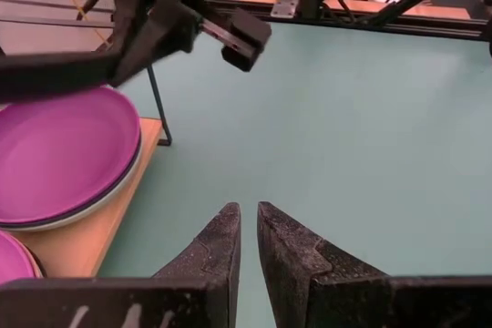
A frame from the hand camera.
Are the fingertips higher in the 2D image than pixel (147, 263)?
Yes.
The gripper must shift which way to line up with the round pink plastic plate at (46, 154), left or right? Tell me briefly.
I'd say left.
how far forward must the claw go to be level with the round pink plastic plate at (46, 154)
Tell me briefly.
Close to 22.5 centimetres.
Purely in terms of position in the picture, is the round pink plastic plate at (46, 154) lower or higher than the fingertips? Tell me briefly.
The round pink plastic plate at (46, 154) is higher in the picture.
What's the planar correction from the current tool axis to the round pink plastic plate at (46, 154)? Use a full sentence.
It's 21.6 centimetres left and 4.7 centimetres down in the gripper's frame.
